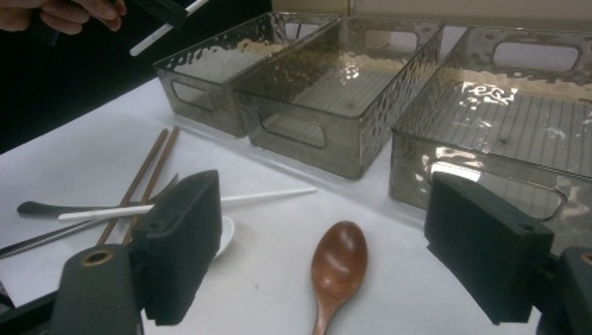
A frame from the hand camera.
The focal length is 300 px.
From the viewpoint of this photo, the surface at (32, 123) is 20.6 inches away.
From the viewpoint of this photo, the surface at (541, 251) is 2.5 inches away.
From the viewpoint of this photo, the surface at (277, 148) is 13.7 inches away.
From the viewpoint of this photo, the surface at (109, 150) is 16.3 inches away.
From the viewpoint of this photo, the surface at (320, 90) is 18.1 inches away.
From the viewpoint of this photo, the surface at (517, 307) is 2.6 inches away.
